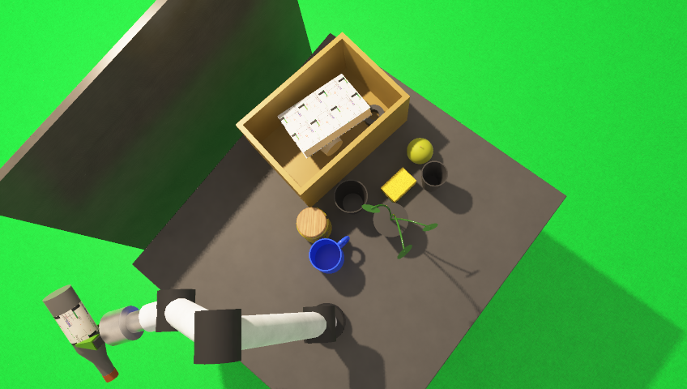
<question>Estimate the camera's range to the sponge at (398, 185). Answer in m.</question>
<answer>1.37 meters</answer>
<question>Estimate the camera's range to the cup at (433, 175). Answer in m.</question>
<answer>1.39 meters</answer>
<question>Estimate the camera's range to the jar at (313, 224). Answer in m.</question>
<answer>1.28 meters</answer>
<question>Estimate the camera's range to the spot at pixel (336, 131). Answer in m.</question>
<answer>1.31 meters</answer>
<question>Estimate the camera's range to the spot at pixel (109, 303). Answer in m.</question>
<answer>2.23 meters</answer>
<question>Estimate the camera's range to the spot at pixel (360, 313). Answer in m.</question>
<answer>1.34 meters</answer>
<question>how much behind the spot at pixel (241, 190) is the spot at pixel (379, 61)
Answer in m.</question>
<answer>0.95 meters</answer>
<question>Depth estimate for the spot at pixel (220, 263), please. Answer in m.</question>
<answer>1.39 meters</answer>
